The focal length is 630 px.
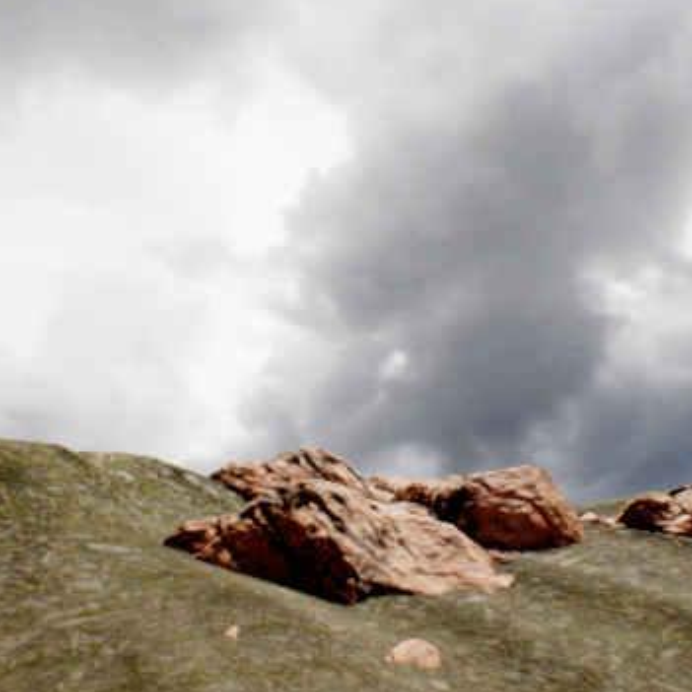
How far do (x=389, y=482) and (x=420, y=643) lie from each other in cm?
5019

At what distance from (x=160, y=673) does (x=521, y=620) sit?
15.5 meters

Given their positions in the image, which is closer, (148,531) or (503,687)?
(503,687)

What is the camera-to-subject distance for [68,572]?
1149 inches

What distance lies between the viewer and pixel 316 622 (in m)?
25.7

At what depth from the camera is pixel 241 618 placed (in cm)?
2489

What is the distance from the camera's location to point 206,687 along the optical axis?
19195mm

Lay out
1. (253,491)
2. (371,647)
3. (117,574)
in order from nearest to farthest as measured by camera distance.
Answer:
(371,647)
(117,574)
(253,491)

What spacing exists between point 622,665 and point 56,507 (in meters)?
31.2

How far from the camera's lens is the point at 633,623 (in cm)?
2615

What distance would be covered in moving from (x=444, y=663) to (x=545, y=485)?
65.8 ft

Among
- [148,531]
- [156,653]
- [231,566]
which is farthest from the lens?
[148,531]

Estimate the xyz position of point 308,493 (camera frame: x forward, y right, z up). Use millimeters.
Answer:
(36595, -2152, -8832)

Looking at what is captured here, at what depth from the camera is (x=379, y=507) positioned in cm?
3947

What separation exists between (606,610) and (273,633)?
49.1 ft

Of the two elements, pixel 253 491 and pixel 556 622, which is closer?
pixel 556 622

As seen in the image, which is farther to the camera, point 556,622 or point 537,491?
point 537,491

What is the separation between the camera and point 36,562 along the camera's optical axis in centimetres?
3047

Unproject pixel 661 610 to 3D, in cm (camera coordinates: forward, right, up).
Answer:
(2704, 1385, -1175)

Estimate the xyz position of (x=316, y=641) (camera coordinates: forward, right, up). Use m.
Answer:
(23.59, -1.10, -11.31)

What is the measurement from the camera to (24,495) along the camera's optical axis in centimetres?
3805

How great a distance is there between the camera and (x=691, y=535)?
4162 centimetres

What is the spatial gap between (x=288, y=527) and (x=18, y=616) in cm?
1326
